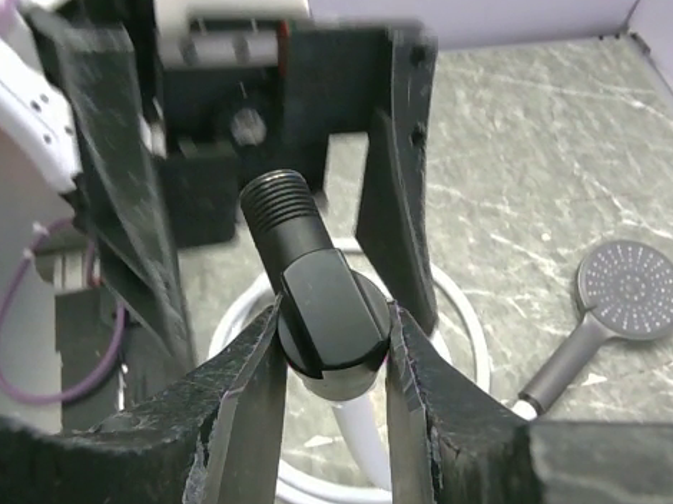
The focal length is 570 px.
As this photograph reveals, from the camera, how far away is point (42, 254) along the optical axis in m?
0.623

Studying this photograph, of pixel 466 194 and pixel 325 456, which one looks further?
pixel 466 194

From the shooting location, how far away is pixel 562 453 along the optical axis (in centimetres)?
3.2

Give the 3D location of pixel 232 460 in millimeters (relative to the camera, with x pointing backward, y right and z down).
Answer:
(-80, -15, 29)

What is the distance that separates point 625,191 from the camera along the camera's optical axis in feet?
2.364

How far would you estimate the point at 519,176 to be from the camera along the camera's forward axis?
0.722 metres

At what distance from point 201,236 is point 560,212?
1.849ft

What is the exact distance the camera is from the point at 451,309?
0.623 m

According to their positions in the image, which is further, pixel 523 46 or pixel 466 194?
pixel 523 46

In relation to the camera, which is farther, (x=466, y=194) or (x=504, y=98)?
(x=504, y=98)

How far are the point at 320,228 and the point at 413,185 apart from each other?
0.293ft

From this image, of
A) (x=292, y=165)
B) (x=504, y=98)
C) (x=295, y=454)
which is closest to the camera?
(x=292, y=165)

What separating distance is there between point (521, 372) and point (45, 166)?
0.503m

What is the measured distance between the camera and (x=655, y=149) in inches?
29.87

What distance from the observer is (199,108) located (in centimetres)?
22.6

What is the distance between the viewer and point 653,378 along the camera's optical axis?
59.6cm

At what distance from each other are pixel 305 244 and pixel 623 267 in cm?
58.5

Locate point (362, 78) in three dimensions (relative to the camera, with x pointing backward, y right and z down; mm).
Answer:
(-235, 11, -73)

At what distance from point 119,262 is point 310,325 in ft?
0.425

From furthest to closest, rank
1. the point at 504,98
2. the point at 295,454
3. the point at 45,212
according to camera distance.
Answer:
the point at 504,98, the point at 45,212, the point at 295,454

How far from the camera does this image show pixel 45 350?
0.574 meters

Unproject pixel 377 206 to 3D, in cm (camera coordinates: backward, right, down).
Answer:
(-25.2, 1.8, -2.0)

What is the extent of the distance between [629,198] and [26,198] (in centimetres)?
74.1
